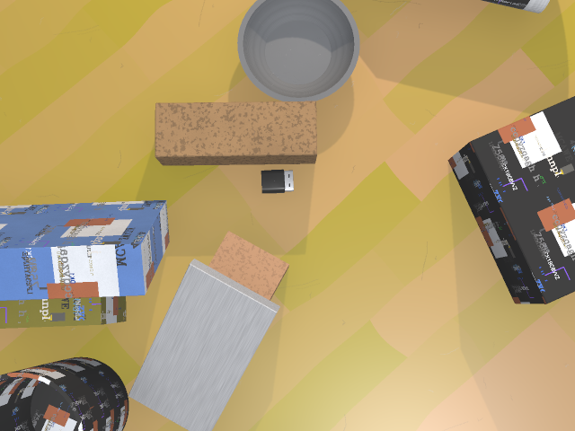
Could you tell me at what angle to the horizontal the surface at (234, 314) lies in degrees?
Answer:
31°.
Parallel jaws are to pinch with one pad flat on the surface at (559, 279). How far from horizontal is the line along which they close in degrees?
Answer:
90°.
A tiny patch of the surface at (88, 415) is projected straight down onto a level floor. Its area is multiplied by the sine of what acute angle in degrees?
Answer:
0°.
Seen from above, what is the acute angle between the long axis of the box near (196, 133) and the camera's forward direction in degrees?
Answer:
86°.
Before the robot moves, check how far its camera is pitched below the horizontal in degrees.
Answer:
84°.
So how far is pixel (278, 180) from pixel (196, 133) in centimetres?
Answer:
8 cm.
